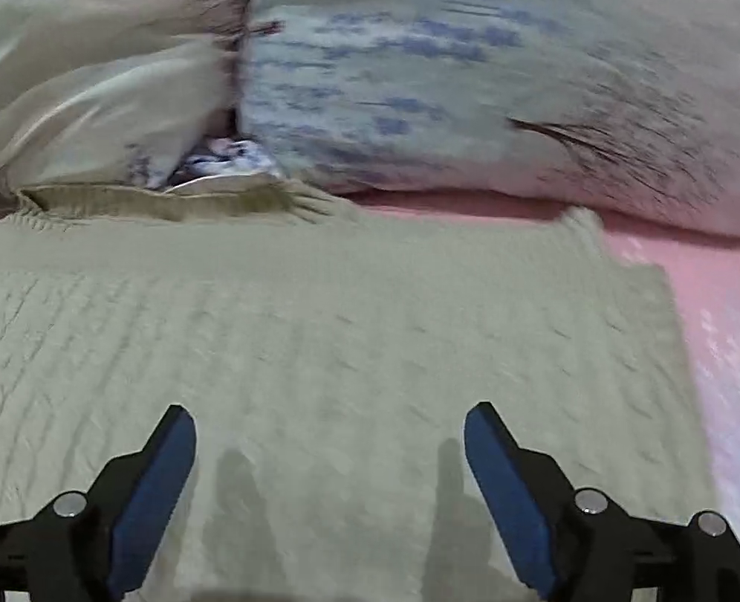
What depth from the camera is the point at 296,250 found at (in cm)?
22.0

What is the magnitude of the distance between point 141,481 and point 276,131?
0.198 meters

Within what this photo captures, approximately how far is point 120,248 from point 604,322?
248 mm

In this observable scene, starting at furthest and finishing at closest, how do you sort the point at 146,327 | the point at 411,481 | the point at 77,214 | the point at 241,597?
1. the point at 77,214
2. the point at 146,327
3. the point at 411,481
4. the point at 241,597

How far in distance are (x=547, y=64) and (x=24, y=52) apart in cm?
27.3

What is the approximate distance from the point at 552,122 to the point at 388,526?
0.190m

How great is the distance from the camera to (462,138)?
0.211 meters

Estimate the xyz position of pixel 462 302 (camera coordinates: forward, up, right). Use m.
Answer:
(0.196, 0.000, 0.040)

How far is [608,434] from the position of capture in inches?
5.85

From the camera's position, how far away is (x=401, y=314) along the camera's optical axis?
0.193m

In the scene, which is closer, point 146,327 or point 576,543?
point 576,543

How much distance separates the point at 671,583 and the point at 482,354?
0.123 m

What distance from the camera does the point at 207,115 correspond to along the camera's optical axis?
245 millimetres

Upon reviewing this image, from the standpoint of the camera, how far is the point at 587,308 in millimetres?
188

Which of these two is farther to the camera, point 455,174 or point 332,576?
point 455,174

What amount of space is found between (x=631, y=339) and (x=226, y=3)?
278mm

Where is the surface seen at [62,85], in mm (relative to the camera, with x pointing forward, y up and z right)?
(192, 123, -170)

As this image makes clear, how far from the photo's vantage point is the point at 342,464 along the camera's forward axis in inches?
5.84

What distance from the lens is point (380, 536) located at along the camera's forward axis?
0.131m

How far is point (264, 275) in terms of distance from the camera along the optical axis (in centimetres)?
21.1

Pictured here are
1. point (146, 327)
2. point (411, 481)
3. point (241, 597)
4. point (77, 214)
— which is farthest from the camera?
point (77, 214)

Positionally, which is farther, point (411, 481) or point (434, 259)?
point (434, 259)

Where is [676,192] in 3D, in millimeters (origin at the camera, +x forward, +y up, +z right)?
(211, 60, 175)
